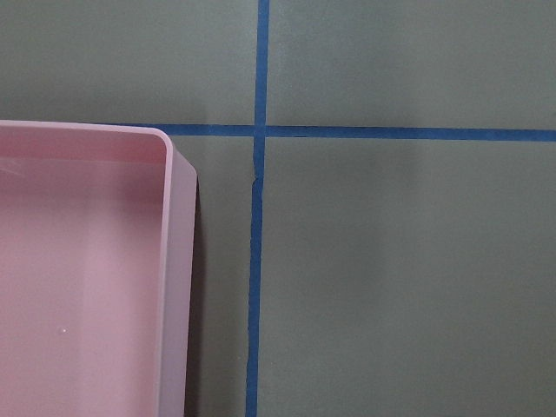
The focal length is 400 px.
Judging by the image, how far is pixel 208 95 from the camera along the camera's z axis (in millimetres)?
366

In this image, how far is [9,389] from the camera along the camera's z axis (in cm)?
36.0

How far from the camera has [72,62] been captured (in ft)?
1.219

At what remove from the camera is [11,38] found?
1.228 feet

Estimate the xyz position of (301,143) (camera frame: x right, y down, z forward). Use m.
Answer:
(0.021, -0.057, 0.362)

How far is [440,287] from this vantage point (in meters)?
0.355

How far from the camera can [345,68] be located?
0.362m

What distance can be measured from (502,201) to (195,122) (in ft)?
0.927

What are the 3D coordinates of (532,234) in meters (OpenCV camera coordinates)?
(0.223, 0.025, 0.353)

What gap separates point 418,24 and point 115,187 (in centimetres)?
30.9

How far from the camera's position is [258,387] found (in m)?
0.357

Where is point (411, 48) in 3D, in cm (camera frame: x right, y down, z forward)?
(11.9, -14.3, 36.1)

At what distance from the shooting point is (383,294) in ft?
1.169

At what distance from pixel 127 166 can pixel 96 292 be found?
11.7 centimetres

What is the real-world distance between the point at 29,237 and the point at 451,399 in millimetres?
404

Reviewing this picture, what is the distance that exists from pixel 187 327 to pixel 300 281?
10.5cm

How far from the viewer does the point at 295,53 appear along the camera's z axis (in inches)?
14.33

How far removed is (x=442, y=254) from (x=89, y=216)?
12.54 inches
